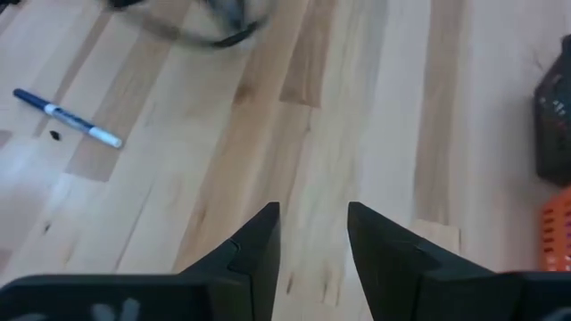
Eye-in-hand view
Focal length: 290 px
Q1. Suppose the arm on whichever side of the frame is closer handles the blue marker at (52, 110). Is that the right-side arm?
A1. No.

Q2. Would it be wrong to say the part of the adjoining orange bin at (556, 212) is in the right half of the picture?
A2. No.

